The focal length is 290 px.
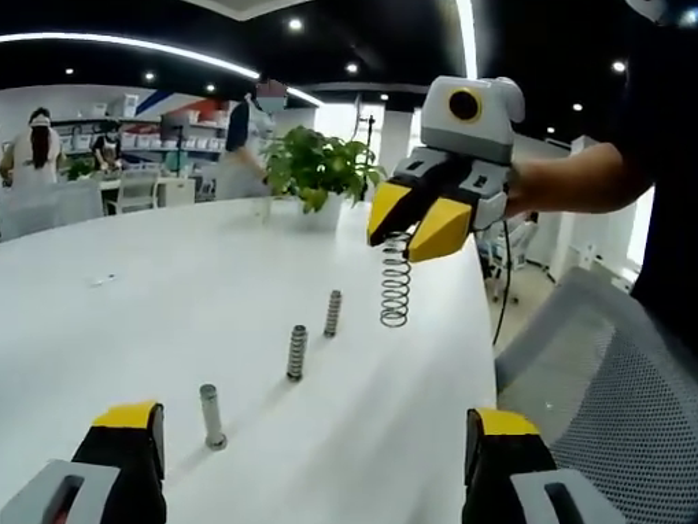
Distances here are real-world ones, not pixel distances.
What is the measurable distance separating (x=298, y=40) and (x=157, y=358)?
15.363ft

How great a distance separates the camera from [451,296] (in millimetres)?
536

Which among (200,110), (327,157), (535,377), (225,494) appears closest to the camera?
(225,494)

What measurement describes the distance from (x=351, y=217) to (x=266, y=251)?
2.368 feet

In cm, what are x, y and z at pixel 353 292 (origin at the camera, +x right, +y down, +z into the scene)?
(0.7, 5.2, 48.8)

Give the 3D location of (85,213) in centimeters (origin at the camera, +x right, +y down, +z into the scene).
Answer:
(-97.4, -20.3, 74.2)

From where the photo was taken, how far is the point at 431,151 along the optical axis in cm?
22.1

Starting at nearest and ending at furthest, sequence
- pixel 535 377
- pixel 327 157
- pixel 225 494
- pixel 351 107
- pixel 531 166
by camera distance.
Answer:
1. pixel 225 494
2. pixel 531 166
3. pixel 535 377
4. pixel 327 157
5. pixel 351 107

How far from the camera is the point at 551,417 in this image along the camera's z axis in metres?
0.214

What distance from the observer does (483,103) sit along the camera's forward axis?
0.177 m

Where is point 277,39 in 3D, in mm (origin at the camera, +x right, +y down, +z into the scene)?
(-964, -3375, 3318)

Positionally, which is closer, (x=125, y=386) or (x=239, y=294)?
(x=125, y=386)

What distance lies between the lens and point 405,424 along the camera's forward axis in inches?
8.75

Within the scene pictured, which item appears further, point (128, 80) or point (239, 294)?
point (128, 80)

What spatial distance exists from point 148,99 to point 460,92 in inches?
225.34

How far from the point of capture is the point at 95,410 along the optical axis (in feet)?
0.484

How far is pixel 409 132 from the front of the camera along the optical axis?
5133 mm

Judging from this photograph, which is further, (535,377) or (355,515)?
(535,377)

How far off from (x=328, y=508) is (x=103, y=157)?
4.211m

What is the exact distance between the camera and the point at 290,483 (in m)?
0.151

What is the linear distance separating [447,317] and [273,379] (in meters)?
0.302

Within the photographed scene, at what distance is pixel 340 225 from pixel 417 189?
89.8 cm

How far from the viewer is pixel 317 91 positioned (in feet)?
16.929
